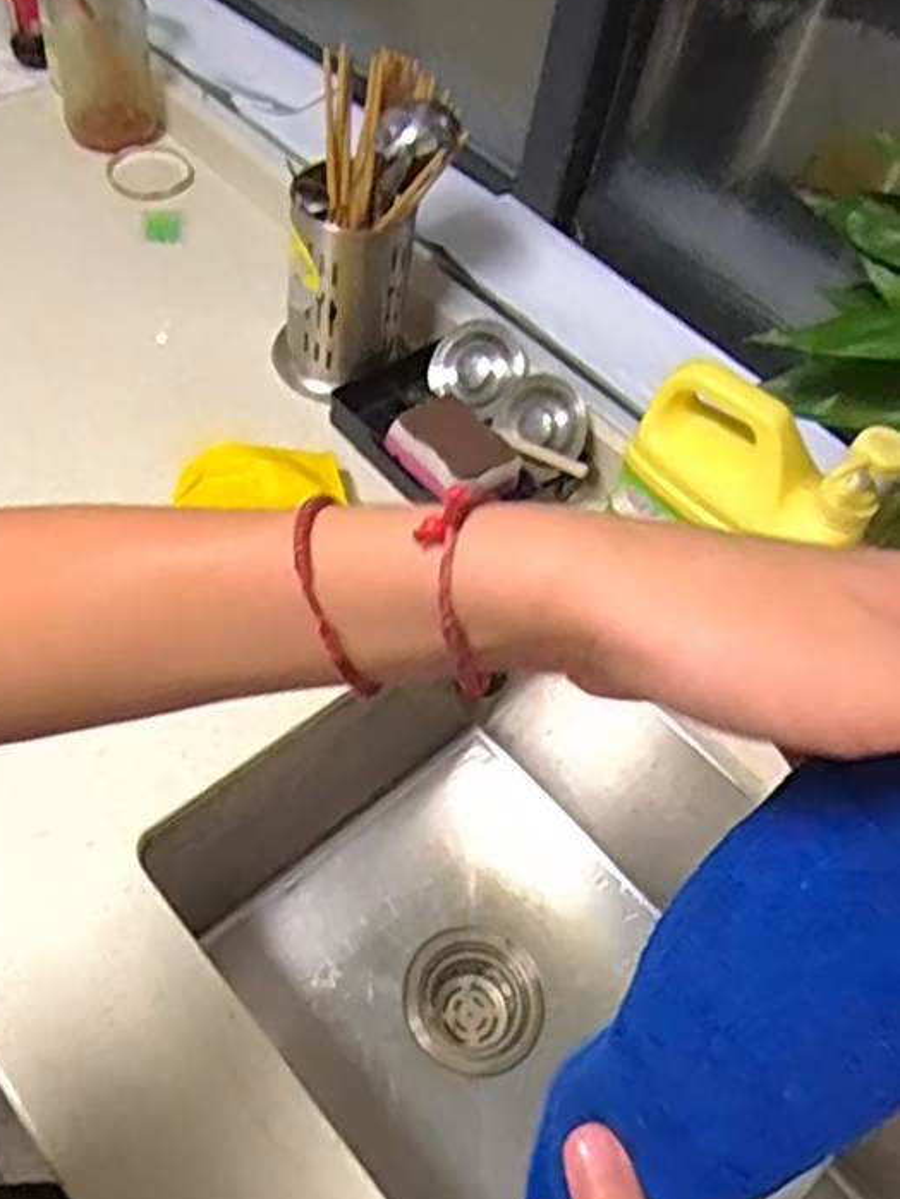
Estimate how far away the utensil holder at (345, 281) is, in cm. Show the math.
Edges: (324, 161), (300, 393)
True size: about 19.4 cm
Size in the image = sqrt((324 - 300)^2 + (393 - 161)^2) = 233 px
Focal length: about 1030 px
Distance from the camera = focal length * true size / size in the image = 1030 * 19.4 / 233 = 85.8 cm
